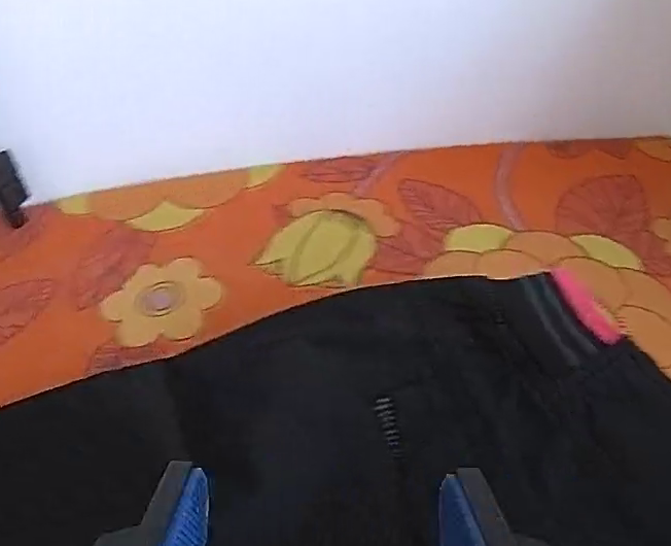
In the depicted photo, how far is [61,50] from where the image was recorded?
0.351 meters

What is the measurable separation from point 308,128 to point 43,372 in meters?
0.229

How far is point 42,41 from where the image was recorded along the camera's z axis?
344mm

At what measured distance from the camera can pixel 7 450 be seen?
254 mm

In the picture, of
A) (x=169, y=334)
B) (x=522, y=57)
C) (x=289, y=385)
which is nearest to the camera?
(x=289, y=385)

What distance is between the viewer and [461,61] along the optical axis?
395 millimetres

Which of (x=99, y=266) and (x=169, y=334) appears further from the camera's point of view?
(x=99, y=266)

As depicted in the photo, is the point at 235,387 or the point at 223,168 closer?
the point at 235,387

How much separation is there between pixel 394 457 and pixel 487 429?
0.129 ft

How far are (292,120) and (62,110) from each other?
0.502 ft

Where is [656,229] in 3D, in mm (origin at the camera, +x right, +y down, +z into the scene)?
(201, -30, 362)

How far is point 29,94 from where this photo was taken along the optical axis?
36.5 cm

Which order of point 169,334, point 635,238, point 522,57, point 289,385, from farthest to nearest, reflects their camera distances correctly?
point 522,57 > point 635,238 > point 169,334 > point 289,385

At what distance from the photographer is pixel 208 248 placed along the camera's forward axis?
36.8 cm

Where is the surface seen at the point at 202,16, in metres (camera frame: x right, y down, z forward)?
(-0.079, -0.155, 0.354)

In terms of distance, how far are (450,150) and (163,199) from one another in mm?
199

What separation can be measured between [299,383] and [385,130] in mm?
221

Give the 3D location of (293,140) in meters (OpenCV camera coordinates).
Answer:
(-0.028, -0.089, 0.421)

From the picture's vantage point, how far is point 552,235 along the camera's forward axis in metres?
0.361

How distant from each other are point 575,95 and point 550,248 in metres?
0.139

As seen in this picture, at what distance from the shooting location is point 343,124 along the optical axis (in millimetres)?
416

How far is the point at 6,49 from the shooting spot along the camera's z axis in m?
0.341
